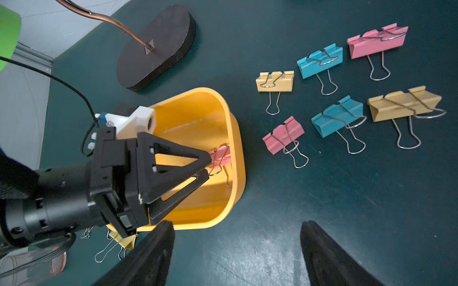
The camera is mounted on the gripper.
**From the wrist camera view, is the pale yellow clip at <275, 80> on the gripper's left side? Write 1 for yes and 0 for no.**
0

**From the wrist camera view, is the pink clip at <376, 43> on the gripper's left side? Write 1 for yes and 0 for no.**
0

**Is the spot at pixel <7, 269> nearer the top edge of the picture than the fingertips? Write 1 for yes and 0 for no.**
0.

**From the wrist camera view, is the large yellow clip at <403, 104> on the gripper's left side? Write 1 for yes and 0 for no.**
0

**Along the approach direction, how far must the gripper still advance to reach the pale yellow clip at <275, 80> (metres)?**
0.168 metres.

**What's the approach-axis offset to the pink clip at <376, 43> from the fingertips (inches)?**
6.6 inches.

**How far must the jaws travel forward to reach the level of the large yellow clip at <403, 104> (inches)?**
4.3 inches.

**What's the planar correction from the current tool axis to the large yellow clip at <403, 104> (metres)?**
0.182 metres right / 0.044 metres up.

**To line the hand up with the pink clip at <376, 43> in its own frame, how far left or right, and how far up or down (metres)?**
0.177 metres right / 0.100 metres up.

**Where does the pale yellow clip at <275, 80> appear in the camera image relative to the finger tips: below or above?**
Above.

